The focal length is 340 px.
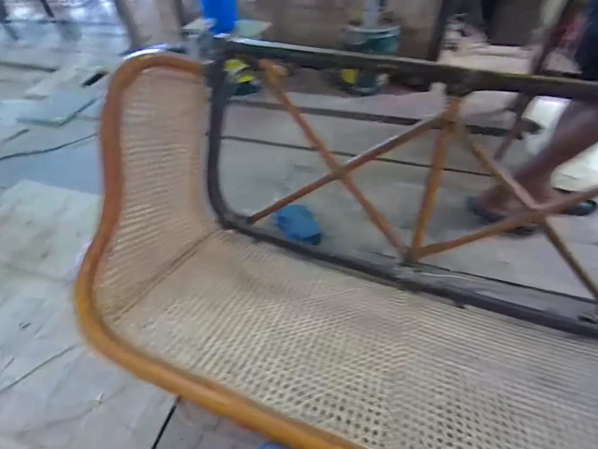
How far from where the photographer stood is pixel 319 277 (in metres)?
0.763

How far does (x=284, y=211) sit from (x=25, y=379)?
0.875m

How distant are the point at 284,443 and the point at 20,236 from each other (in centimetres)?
128.2

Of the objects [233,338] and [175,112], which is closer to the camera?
[233,338]

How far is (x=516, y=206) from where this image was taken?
1037mm

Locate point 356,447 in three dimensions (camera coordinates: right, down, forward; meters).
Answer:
(0.079, 0.303, 0.466)

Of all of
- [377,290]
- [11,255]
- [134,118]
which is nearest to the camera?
[134,118]

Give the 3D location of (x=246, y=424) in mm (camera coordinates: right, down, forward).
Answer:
(-77, 291, 497)

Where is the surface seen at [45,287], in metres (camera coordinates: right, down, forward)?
(-0.859, 0.214, 1.158)

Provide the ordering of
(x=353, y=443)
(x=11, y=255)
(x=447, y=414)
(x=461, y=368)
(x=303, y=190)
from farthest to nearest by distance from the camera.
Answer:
(x=11, y=255)
(x=303, y=190)
(x=461, y=368)
(x=447, y=414)
(x=353, y=443)

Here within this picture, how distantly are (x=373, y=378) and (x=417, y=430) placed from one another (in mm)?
96

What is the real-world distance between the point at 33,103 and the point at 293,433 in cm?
237.5

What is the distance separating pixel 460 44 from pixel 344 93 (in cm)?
84.3

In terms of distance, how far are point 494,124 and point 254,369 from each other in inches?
56.22

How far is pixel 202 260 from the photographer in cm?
77.1

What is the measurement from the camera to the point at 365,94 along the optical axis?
200.0 centimetres

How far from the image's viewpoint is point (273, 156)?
1188mm

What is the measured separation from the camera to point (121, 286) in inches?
25.45

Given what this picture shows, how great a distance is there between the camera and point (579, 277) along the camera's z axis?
0.869m

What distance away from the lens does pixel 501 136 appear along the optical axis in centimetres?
141.3

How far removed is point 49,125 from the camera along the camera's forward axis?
1.858 m

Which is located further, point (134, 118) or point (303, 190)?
point (303, 190)
